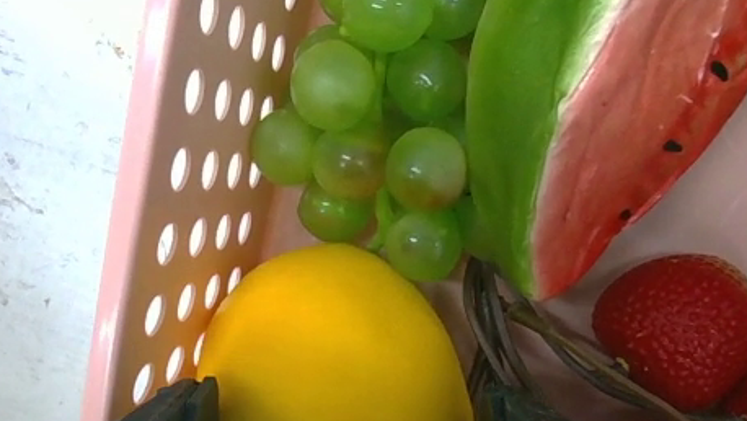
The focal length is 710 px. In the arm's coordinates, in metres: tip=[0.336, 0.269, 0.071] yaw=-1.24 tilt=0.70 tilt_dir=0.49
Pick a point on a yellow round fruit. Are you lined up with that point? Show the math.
Yellow round fruit: at (330, 358)
Going straight down, the gripper lands at: (347, 394)
Offset right in the image ≈ -0.002 m
Offset up in the image ≈ 0.008 m
Image right, in the arm's axes = (cos(yaw), sin(yaw)) = (cos(-1.24), sin(-1.24)) = (0.325, -0.946)
Image up, in the arm's axes = (-sin(yaw), cos(yaw)) = (0.946, 0.325)
Move = offset right × image right + offset up × image up = -0.002 × (0.325, -0.946) + 0.008 × (0.946, 0.325) = (0.007, 0.004) m
New position = tip + move = (0.336, 0.269) + (0.007, 0.004) = (0.343, 0.273) m
Length of the move = √(0.007² + 0.004²) = 0.008 m
Lined up (within 0.02 m)? 0.008 < 0.02, so yes
